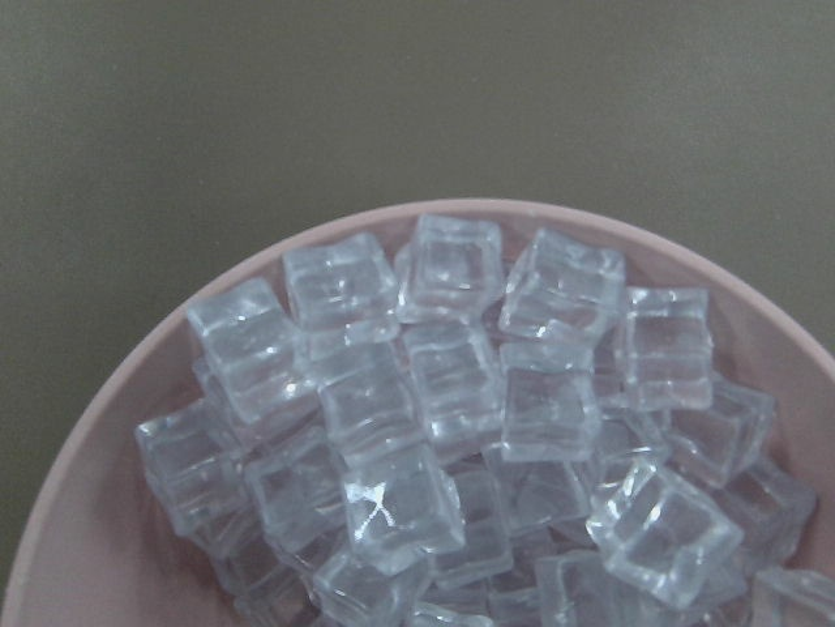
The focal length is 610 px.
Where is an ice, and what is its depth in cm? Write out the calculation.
Position in the image: (450, 273)
Edges: (395, 269), (501, 266)
Apparent size = √((501 − 395)² + (269 − 266)²) = 106 px
Real size ≈ 2.6 cm
Distance from the camera = focal length × real size ÷ apparent size = 610 × 2.6 ÷ 106 = 15.0 cm
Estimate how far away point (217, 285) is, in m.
0.150
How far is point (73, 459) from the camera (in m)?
0.143
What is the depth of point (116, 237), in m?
0.255
